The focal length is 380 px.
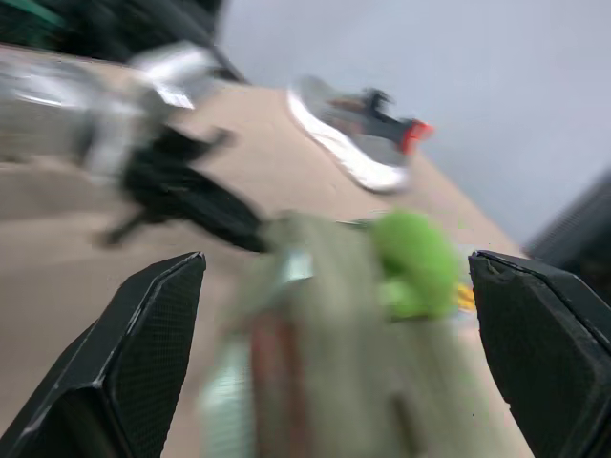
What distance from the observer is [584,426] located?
0.060m

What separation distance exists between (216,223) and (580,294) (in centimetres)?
21.7

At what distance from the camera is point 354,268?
20.8 centimetres

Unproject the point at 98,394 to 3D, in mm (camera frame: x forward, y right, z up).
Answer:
(56, -31, -25)

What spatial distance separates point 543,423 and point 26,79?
0.285m

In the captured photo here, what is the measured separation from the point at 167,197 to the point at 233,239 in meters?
0.052

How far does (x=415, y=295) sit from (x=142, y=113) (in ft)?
0.640

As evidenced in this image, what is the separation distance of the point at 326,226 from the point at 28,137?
7.53 inches

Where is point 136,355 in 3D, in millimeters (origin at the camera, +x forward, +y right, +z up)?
(65, -29, -22)

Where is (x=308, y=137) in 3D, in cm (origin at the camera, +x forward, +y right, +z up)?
(61.2, 1.0, 15.0)

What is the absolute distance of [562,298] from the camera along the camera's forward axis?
0.069 m

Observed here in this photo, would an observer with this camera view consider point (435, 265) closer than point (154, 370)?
No

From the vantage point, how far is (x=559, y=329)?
0.215ft

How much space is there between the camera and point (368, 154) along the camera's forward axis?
1.766ft

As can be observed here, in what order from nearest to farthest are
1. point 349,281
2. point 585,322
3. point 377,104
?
1. point 585,322
2. point 349,281
3. point 377,104

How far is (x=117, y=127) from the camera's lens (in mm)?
227

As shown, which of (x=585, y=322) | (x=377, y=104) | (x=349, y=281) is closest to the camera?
(x=585, y=322)

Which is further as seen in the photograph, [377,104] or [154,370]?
[377,104]

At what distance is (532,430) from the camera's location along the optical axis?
0.238ft

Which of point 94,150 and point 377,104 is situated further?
point 377,104

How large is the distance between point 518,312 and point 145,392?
75 mm

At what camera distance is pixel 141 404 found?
0.215ft

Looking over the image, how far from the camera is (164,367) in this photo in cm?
7.5
